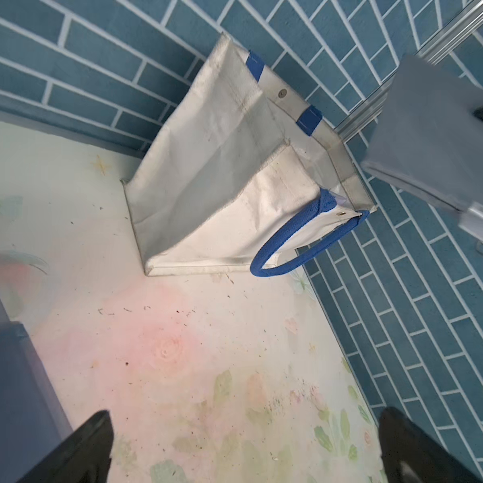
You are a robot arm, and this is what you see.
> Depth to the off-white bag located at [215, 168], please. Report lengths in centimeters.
31.1 cm
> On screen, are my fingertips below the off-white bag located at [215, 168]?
Yes
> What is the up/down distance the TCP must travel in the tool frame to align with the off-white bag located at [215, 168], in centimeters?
Up: 3.4 cm
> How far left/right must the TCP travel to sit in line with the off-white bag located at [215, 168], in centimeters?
Left: 3.5 cm
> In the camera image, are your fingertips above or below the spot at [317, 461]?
Above
